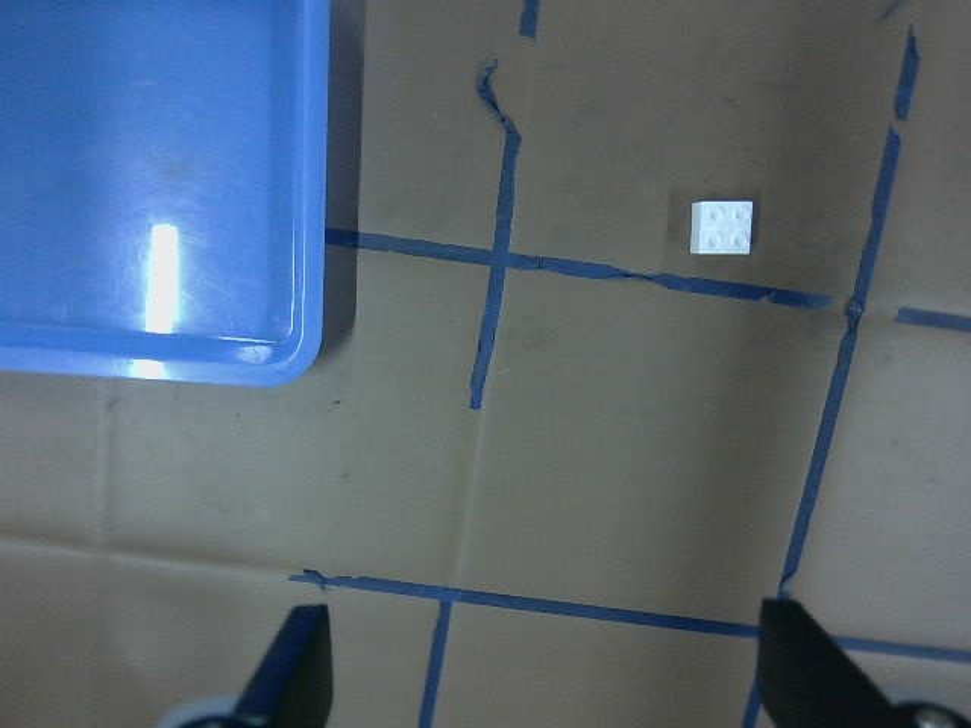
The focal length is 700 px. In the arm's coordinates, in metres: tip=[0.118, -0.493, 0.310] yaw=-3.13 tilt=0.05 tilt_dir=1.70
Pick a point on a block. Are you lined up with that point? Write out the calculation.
Block: at (719, 220)
Going straight down, the gripper lands at: (505, 386)
Gap right in the picture ≈ 0.132 m
Gap up in the picture ≈ 0.105 m
Picture right, in the arm's axes = (cos(yaw), sin(yaw)) = (cos(-3.13), sin(-3.13)) = (-1.000, -0.012)
Picture up, in the arm's axes = (-sin(yaw), cos(yaw)) = (0.012, -1.000)
Move = gap right * picture right + gap up * picture up = 0.132 * (-1.000, -0.012) + 0.105 * (0.012, -1.000) = (-0.131, -0.107) m
New position = tip + move = (0.118, -0.493) + (-0.131, -0.107) = (-0.013, -0.600) m
Distance to move = sqrt((-0.131)^2 + (-0.107)^2) = 0.169 m
Lined up (within 0.02 m)? 0.169 >= 0.02, so no
